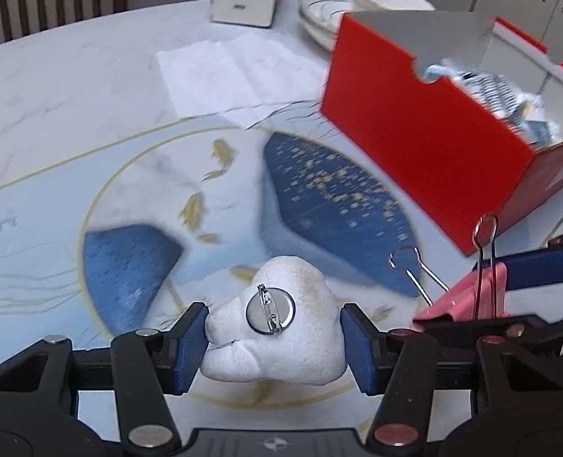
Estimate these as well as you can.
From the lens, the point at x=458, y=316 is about 162 mm away.
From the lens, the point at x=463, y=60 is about 479 mm away.
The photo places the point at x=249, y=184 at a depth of 327 mm.
